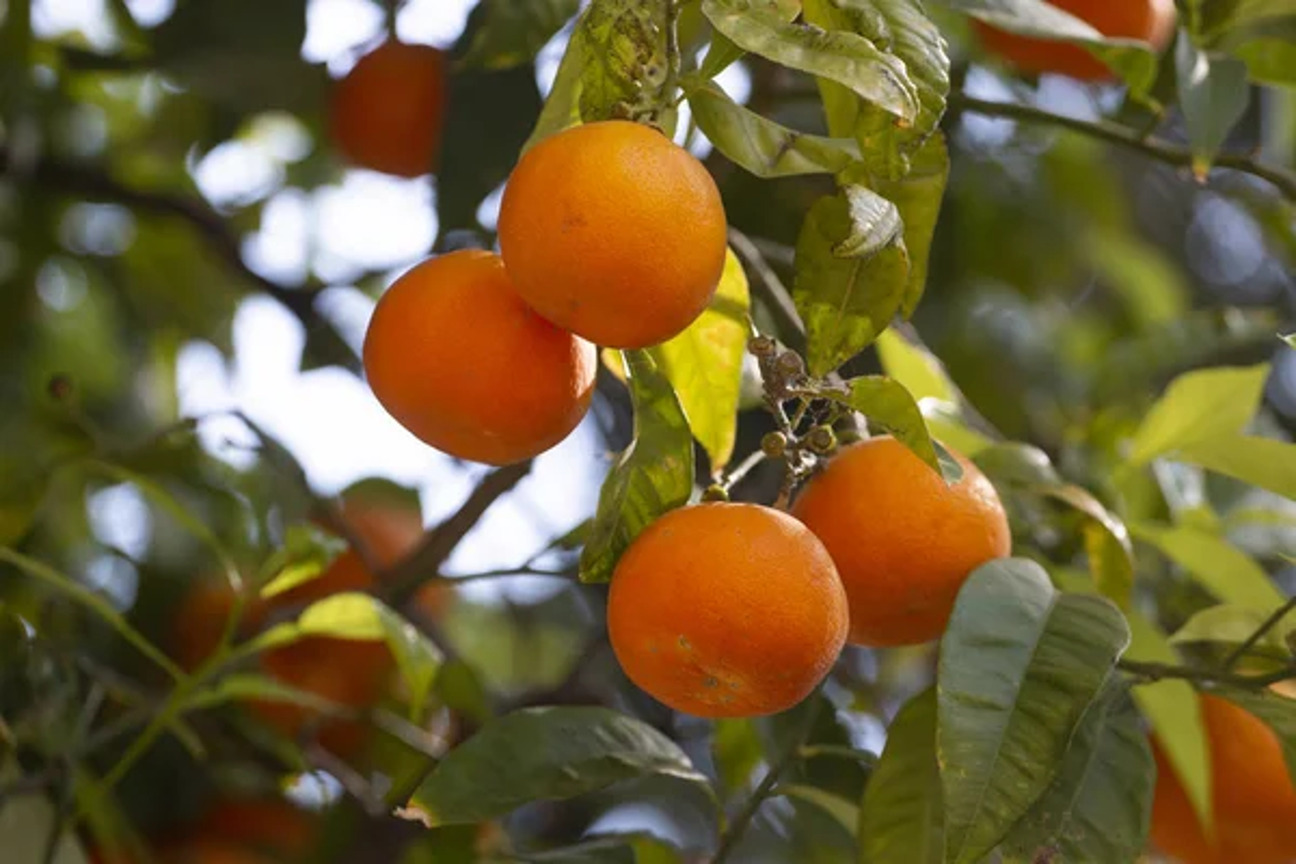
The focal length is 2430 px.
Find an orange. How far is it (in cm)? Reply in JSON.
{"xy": [726, 610], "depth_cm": 71.2}
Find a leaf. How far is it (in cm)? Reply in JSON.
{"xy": [545, 763], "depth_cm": 81.1}
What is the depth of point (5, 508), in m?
1.036
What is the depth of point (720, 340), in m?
0.797
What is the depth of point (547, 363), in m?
0.749
